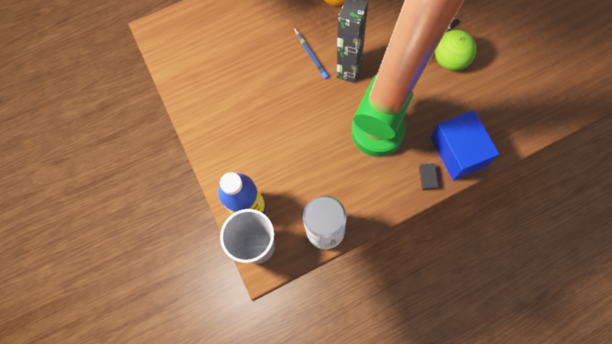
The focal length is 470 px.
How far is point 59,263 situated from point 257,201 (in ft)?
4.005

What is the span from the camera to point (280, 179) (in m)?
0.852

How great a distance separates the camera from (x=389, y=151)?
32.73 inches

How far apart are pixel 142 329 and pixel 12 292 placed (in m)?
0.479

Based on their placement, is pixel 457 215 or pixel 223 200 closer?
pixel 223 200

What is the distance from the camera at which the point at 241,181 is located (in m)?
0.699

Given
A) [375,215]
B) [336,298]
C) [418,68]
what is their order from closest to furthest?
[418,68] < [375,215] < [336,298]

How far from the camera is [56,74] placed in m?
1.896

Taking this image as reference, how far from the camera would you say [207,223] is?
167.2 cm

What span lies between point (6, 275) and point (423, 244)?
144.9cm

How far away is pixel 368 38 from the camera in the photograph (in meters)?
0.933

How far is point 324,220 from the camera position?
70.0 centimetres

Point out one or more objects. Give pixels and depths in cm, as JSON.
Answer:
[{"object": "can", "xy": [324, 221], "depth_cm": 69.9}, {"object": "box", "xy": [463, 144], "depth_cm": 78.3}, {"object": "cup", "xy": [248, 237], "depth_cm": 81.8}]

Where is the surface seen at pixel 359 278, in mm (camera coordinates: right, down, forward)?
(182, 362, 1583)

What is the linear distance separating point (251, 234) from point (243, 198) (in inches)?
5.01

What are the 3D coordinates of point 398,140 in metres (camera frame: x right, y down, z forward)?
(0.165, -0.057, 0.825)

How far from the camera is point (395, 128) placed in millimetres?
733
